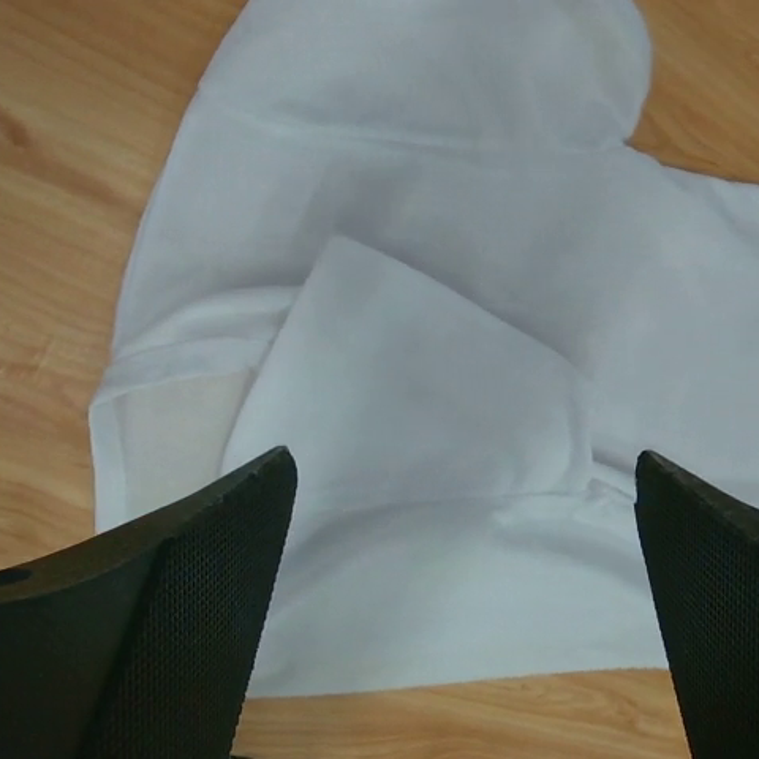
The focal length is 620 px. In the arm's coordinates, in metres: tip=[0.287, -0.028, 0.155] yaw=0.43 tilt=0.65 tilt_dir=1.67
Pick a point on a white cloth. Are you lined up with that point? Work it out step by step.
White cloth: pixel (413, 272)
Going straight down, the gripper lands at: (388, 350)
Error right in the picture ≈ 0.013 m
Error up in the picture ≈ 0.035 m
Picture right, in the arm's axes = (cos(yaw), sin(yaw)) = (cos(0.43), sin(0.43)) = (0.909, 0.417)
Picture up, in the arm's axes = (-sin(yaw), cos(yaw)) = (-0.417, 0.909)
Move = error right * picture right + error up * picture up = 0.013 * (0.909, 0.417) + 0.035 * (-0.417, 0.909) = (-0.003, 0.037) m
New position = tip + move = (0.287, -0.028) + (-0.003, 0.037) = (0.284, 0.009) m
Length of the move = sqrt((-0.003)^2 + 0.037^2) = 0.037 m
Lined up (within 0.02 m)? 0.037 >= 0.02, so no
